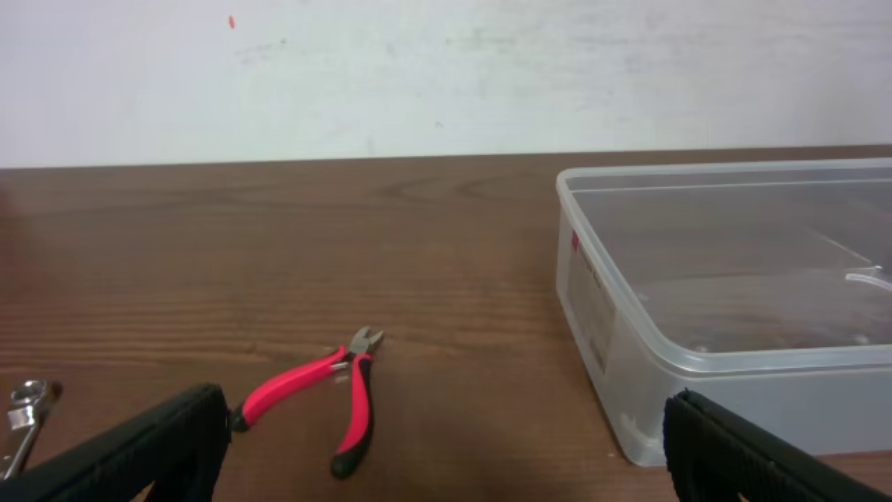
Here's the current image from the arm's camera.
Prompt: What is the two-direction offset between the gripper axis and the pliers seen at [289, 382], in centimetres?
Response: left by 10.1 centimetres, down by 12.9 centimetres

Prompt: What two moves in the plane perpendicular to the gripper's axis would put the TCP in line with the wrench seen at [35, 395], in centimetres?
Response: left by 25.7 centimetres, down by 13.1 centimetres

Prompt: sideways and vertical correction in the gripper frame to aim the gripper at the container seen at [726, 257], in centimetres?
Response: right by 23.8 centimetres, down by 10.2 centimetres

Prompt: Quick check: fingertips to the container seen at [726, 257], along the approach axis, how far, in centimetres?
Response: 27.4 centimetres

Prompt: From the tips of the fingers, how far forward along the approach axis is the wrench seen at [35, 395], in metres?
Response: 0.139 metres

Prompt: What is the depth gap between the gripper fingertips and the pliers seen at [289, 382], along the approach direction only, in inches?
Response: 5.9 inches

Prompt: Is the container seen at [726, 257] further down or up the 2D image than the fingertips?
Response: up

